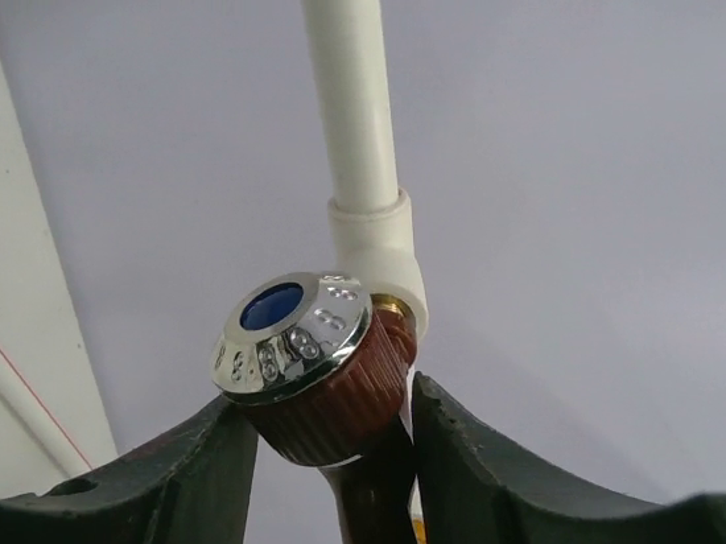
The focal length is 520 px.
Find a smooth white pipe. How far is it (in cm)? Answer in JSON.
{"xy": [343, 21], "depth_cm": 16.3}
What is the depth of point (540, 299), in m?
0.671
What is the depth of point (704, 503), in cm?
3.4
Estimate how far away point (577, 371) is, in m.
0.697
